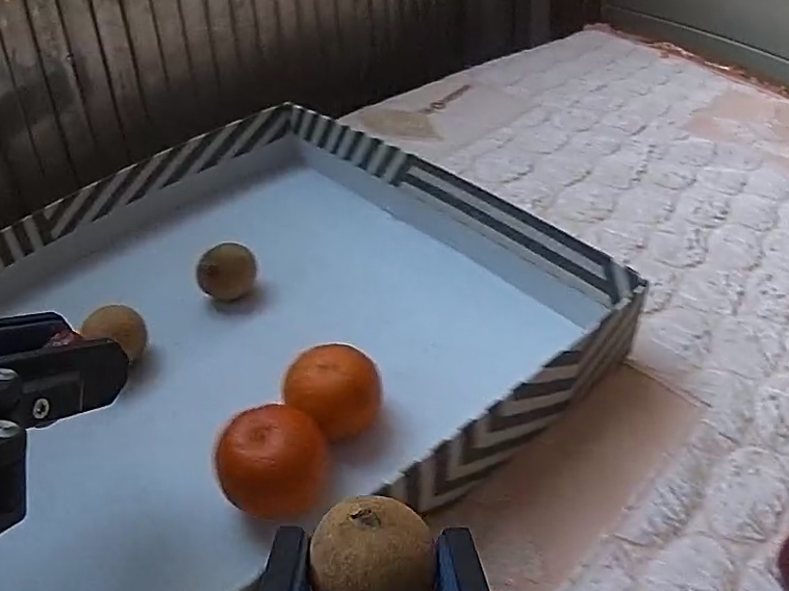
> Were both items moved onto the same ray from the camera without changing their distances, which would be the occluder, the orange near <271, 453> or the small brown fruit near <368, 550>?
the small brown fruit
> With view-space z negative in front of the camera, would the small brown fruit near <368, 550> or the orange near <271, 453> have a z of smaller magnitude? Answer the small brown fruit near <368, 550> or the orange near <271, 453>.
the small brown fruit
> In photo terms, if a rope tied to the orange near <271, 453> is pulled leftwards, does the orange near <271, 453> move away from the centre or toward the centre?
away from the centre
